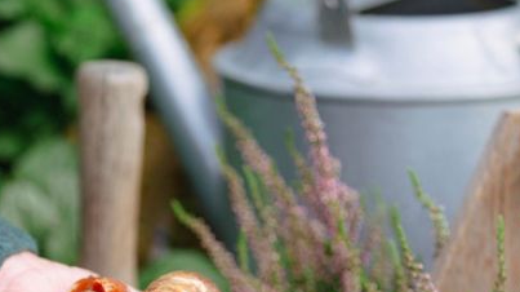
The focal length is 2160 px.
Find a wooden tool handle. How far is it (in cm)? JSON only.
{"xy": [110, 163], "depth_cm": 127.6}
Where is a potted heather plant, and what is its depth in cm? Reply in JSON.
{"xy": [310, 257], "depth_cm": 112.0}
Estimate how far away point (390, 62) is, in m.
1.268
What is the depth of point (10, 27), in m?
1.594
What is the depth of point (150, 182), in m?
1.557
